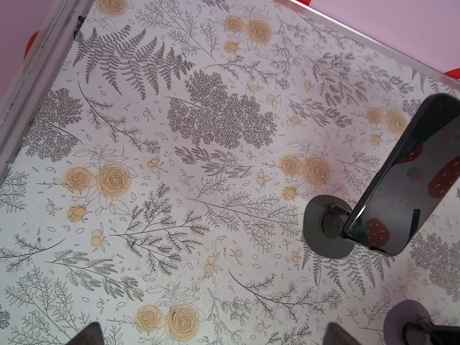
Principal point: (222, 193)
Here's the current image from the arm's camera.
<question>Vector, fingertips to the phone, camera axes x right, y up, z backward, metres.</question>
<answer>(0.210, 0.112, -0.107)</answer>
